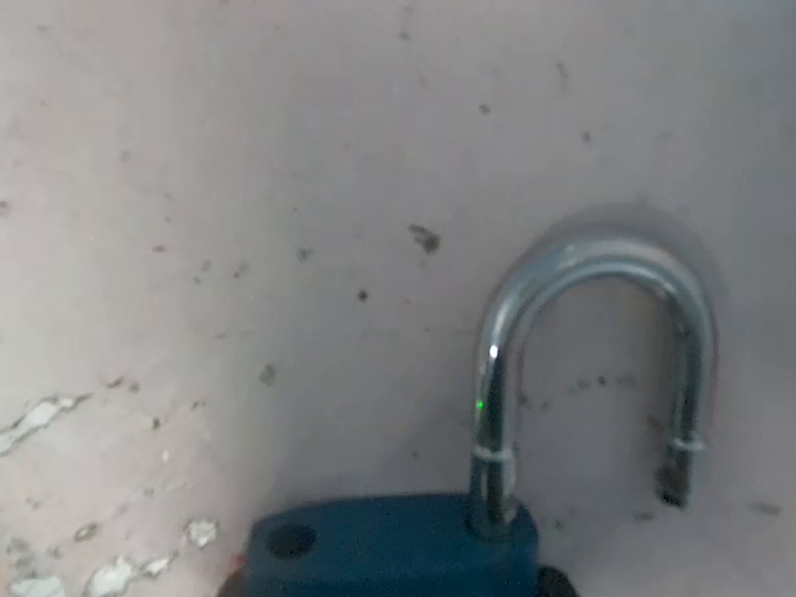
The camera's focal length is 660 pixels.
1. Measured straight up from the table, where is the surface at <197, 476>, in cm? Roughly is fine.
Around 0 cm
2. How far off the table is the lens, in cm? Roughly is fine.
Around 8 cm
